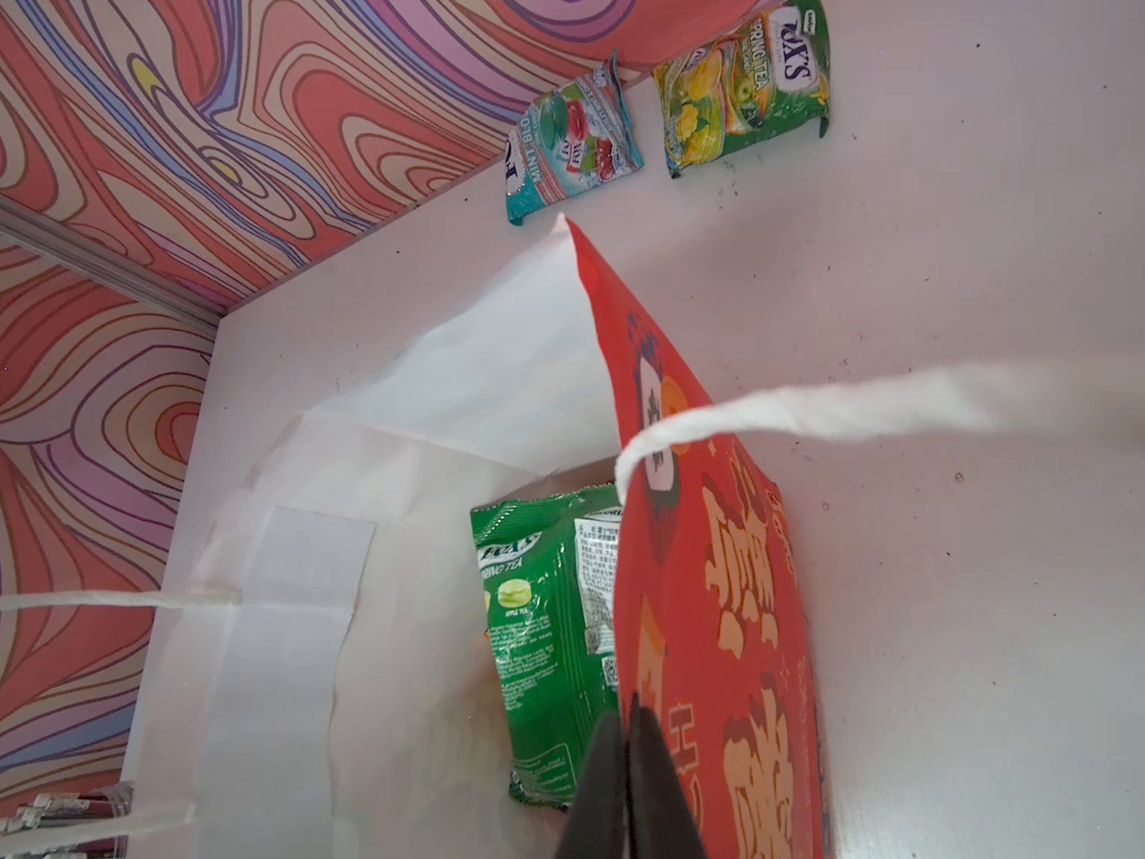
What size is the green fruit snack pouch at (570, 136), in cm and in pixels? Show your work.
Physical size ≈ 13.4 cm
Edges: (505, 167), (627, 111)
Apparent size = √((627 − 505)² + (167 − 111)²) = 134 px
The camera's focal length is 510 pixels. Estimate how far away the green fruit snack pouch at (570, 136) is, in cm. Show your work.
Depth = focal length × physical size ÷ apparent size = 510 × 13.4 ÷ 134 = 51.0 cm
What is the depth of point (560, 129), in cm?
50.5
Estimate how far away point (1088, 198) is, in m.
0.32
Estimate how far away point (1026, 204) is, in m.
0.34
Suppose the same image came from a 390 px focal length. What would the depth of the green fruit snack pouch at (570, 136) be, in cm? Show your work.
Depth = focal length × physical size ÷ apparent size = 390 × 13.4 ÷ 134 = 39.0 cm
